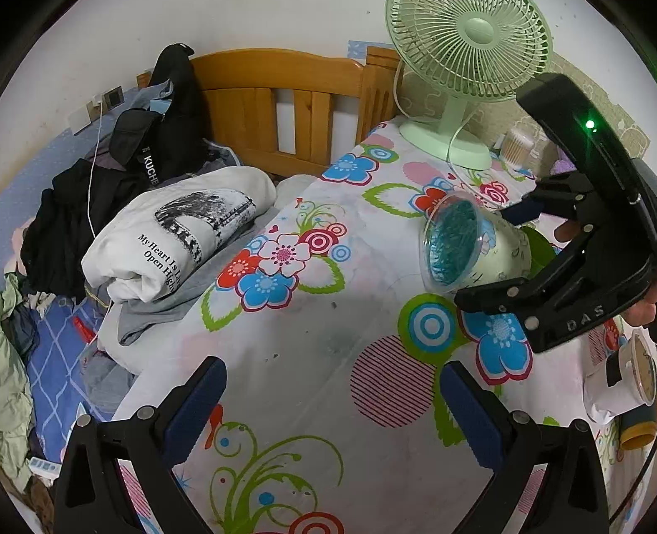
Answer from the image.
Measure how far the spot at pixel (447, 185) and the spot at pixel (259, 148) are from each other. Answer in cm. approximately 57.2 cm
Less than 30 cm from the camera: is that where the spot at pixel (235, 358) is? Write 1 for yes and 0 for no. 1
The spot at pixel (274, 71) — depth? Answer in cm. approximately 46.4 cm
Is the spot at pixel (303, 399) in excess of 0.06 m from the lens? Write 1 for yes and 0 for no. 1
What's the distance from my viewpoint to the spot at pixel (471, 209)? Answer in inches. approximately 6.2 in
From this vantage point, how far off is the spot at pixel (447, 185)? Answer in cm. approximately 29.0 cm
